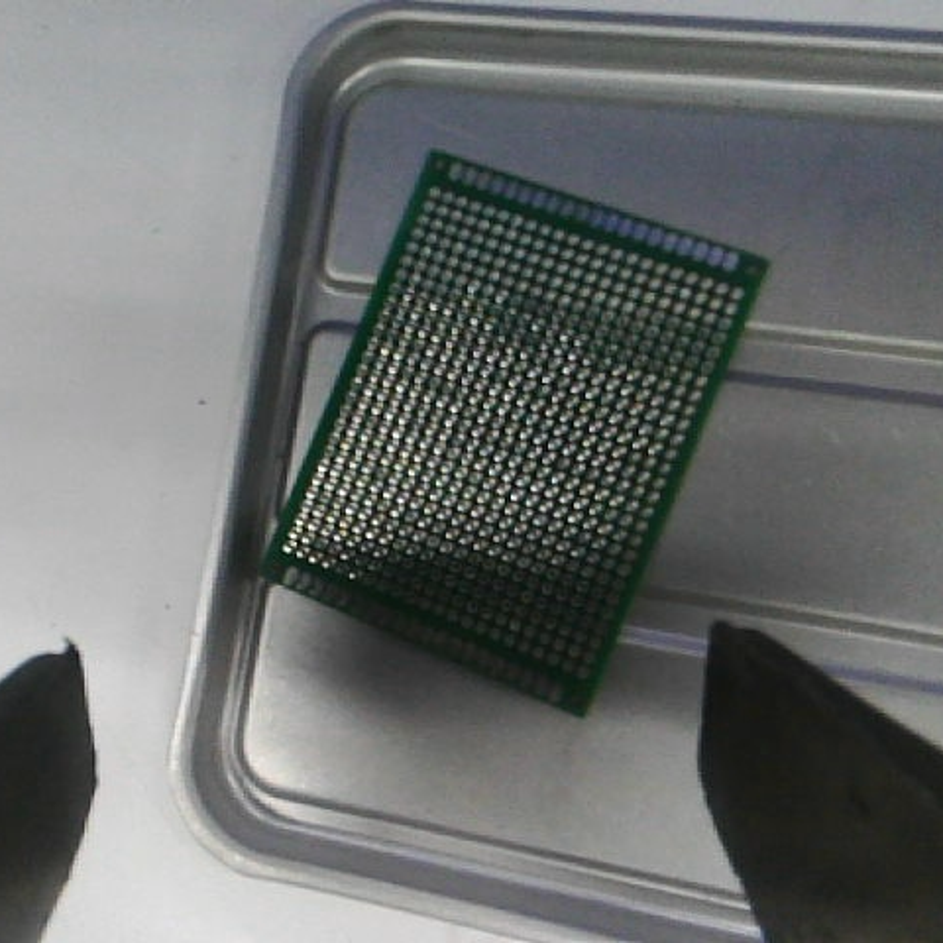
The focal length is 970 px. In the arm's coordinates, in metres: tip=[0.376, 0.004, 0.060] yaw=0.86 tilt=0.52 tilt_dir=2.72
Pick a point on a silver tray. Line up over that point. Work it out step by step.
Silver tray: at (346, 761)
Going straight down, the gripper lands at: (445, 675)
Offset right in the image ≈ -0.017 m
Offset up in the image ≈ -0.014 m
Image right, in the arm's axes = (cos(yaw), sin(yaw)) = (cos(0.86), sin(0.86)) = (0.652, 0.758)
Image up, in the arm's axes = (-sin(yaw), cos(yaw)) = (-0.758, 0.652)
Move = offset right * image right + offset up * image up = -0.017 * (0.652, 0.758) + (-0.014) * (-0.758, 0.652) = (0.000, -0.022) m
Target = tip + move = (0.376, 0.004) + (0.000, -0.022) = (0.376, -0.018) m
Distance to move = sqrt(0.000^2 + (-0.022)^2) = 0.022 m
Lined up before moving (within 0.02 m)? 0.022 >= 0.02, so no
